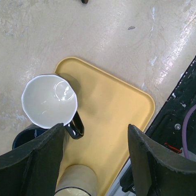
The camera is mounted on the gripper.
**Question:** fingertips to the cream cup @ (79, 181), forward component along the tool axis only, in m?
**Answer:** about 0.024 meters

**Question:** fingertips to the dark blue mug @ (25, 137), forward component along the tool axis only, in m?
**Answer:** about 0.079 meters

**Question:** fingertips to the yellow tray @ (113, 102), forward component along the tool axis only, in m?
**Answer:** about 0.163 meters

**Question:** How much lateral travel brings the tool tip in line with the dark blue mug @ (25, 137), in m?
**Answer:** left: 0.136 meters

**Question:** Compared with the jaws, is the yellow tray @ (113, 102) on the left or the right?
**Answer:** right

